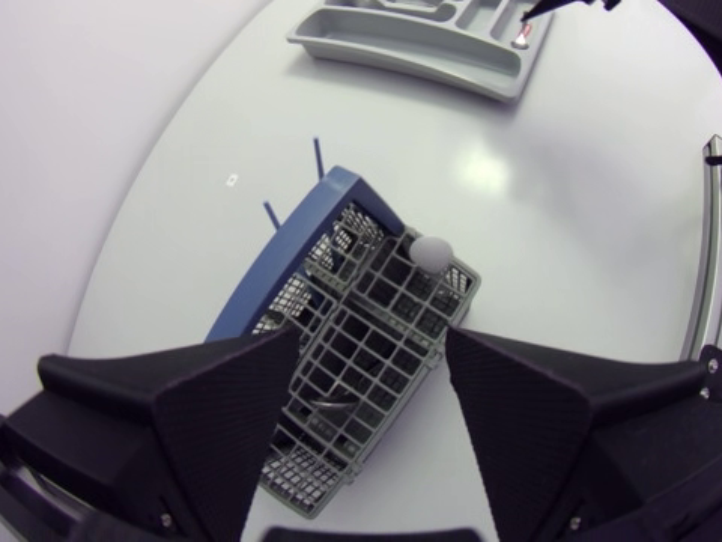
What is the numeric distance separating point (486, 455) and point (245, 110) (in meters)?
0.56

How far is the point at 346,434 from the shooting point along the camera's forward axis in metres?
0.21

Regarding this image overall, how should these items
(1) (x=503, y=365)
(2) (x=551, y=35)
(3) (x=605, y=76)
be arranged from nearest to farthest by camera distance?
(1) (x=503, y=365), (3) (x=605, y=76), (2) (x=551, y=35)

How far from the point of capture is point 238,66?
0.53m

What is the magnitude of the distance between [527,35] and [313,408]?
1.784 feet

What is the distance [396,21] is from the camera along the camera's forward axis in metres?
0.39

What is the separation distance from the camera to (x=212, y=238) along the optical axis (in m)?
0.44

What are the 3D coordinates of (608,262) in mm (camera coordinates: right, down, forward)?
(256, -4, 287)

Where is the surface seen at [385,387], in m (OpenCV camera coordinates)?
(0.016, 0.075, 0.210)

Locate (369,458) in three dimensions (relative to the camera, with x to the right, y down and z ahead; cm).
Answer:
(0.7, 19.4, 31.4)

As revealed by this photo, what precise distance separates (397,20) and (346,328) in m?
0.43

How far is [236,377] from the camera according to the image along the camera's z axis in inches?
2.68

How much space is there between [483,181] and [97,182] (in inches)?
25.46

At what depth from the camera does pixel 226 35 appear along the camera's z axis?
22.42 inches

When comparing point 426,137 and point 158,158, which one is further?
point 158,158

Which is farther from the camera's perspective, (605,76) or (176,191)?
(176,191)

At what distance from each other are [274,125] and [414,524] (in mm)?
540

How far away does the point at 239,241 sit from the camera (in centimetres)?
42.2

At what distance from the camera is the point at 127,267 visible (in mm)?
487

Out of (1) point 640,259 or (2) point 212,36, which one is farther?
(2) point 212,36

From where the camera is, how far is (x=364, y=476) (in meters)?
0.31

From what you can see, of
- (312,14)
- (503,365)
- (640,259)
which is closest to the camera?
(503,365)

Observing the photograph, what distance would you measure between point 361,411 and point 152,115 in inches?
25.44
